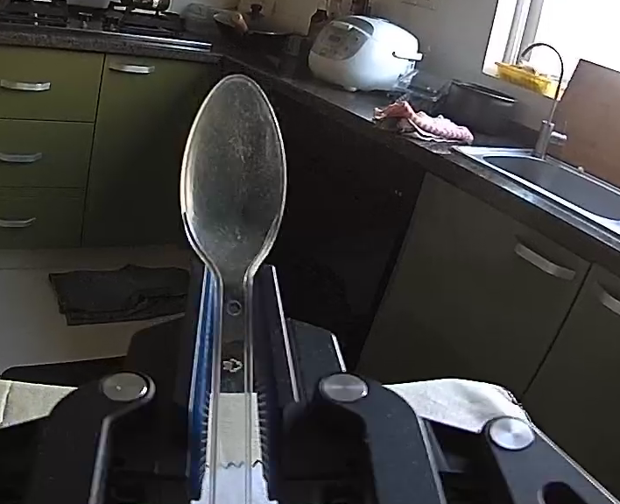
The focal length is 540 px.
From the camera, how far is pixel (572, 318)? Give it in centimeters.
83.7 cm or so.
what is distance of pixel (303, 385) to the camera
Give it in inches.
Approximately 3.5 in.
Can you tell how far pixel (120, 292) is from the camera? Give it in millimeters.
1665 mm from the camera.
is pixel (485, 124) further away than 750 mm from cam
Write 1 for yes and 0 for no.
1
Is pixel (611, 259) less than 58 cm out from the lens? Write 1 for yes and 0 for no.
0
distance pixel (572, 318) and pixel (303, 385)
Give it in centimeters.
roughly 87.6 cm
